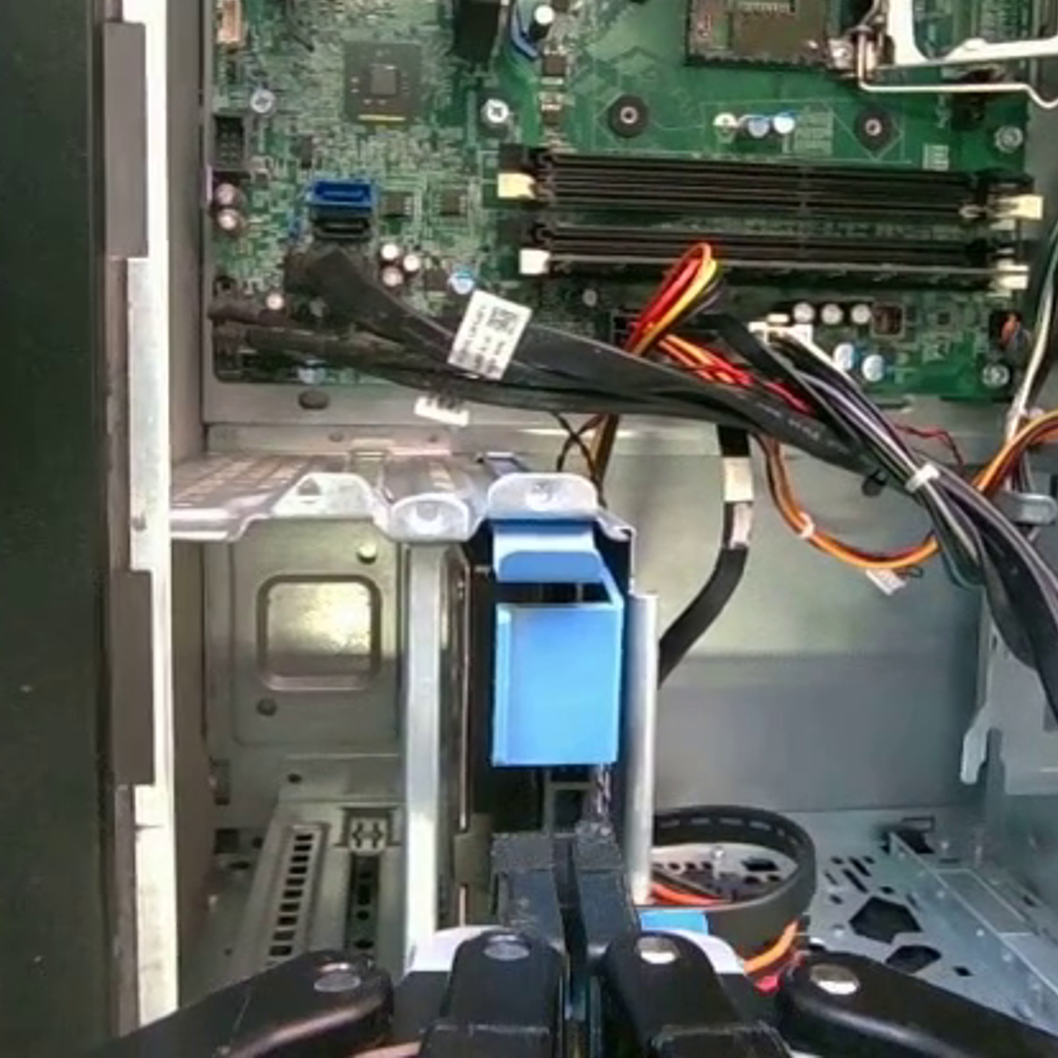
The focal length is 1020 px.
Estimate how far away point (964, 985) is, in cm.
26.0
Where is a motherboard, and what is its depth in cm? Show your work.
Pixel: (525, 62)
Opposite edges: (214, 106), (1026, 116)
Size in the image = √((1026 - 214)² + (116 - 106)²) = 812 px
Actual size ≈ 24.1 cm
Depth = focal length × actual size / size in the image = 1020 × 24.1 / 812 = 30.3 cm
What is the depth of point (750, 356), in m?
0.261
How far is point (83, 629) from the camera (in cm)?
13.9
